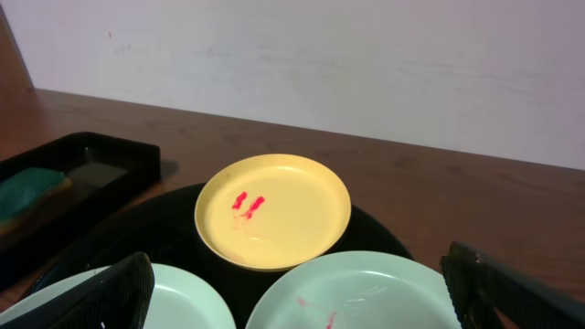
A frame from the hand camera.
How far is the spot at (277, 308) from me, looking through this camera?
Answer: 9.9 in.
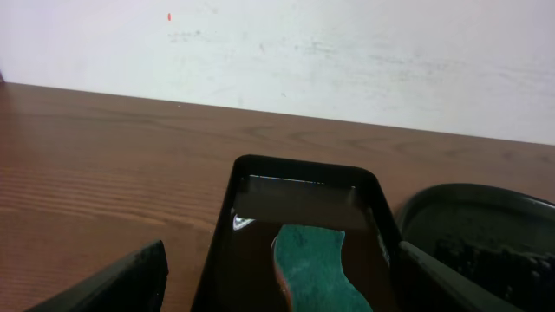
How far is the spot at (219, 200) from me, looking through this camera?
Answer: 14.0 in.
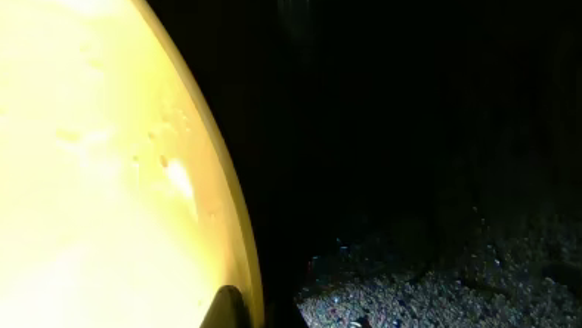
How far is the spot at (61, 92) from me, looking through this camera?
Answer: 3.6 in.
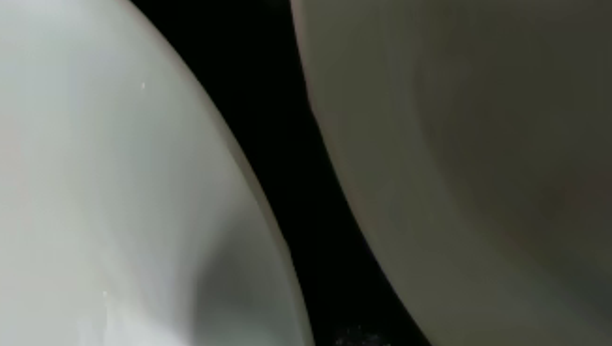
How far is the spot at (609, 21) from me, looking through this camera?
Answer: 3.7 in.
